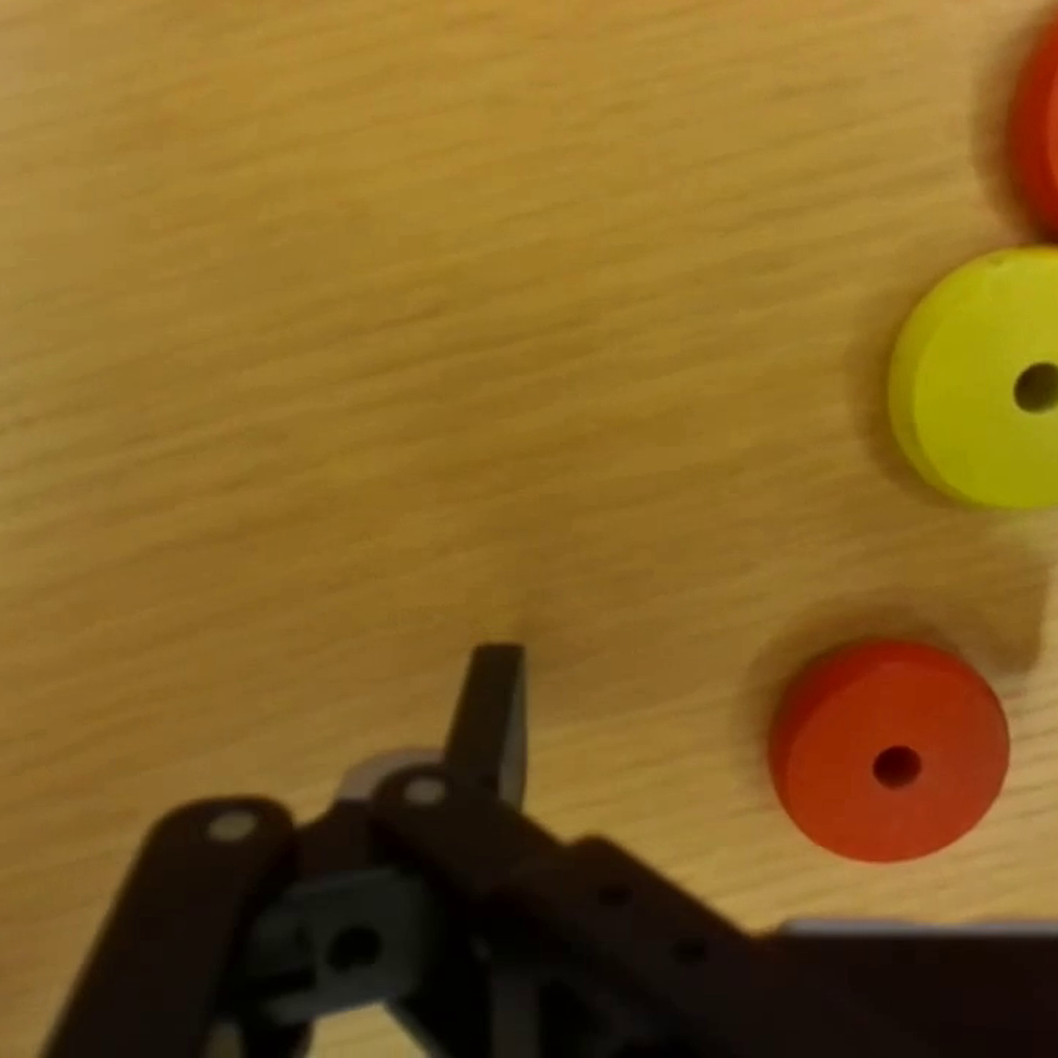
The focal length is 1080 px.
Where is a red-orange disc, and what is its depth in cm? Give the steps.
Location: (883, 726)
Edge pixels: (769, 750), (1008, 750)
Size in the image = 1008 - 769 = 239 px
True size ≈ 3.7 cm
Depth = focal length × true size / size in the image = 1080 × 3.7 / 239 = 16.7 cm
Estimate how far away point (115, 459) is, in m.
0.151
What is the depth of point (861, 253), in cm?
14.9
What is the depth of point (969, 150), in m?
0.145
